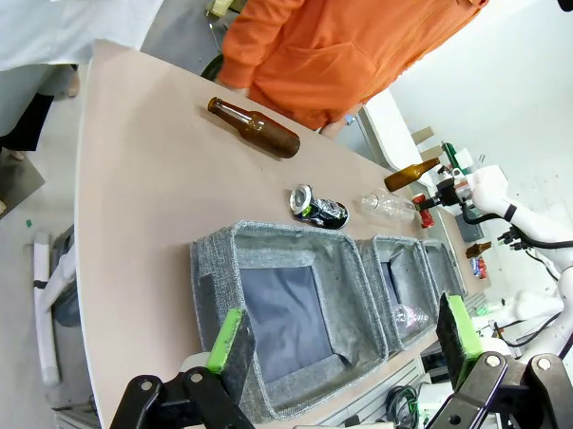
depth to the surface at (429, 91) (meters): 3.246
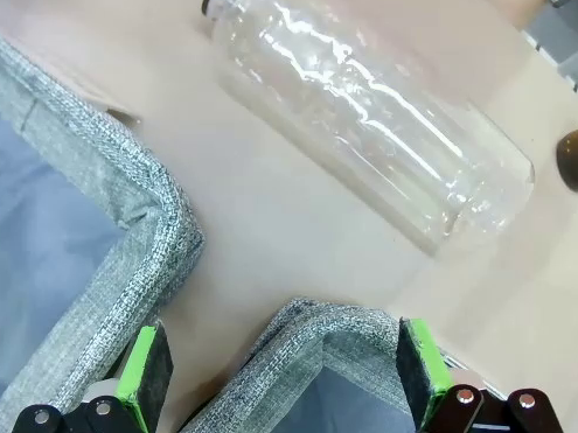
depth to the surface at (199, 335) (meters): 0.245
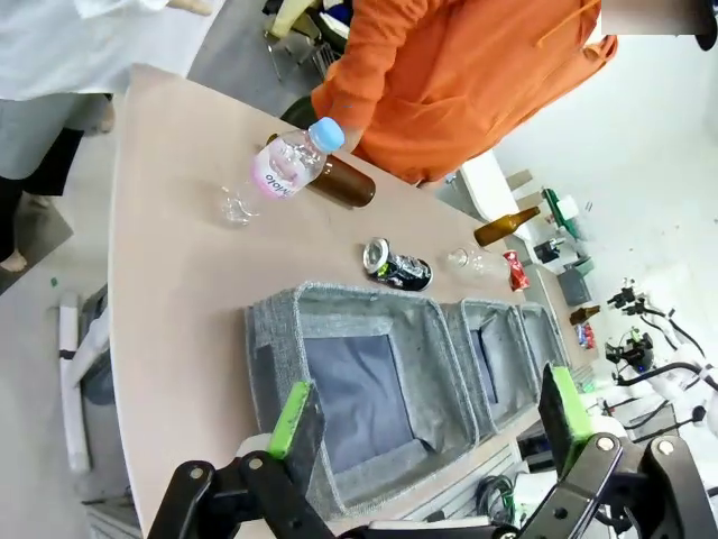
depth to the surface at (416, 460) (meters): 0.508
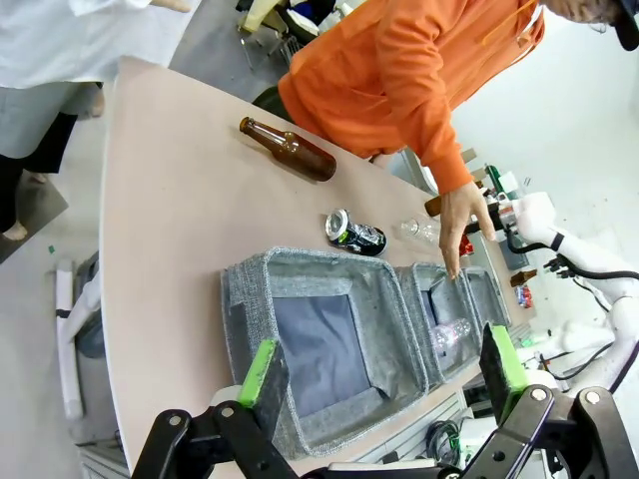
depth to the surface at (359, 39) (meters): 0.631
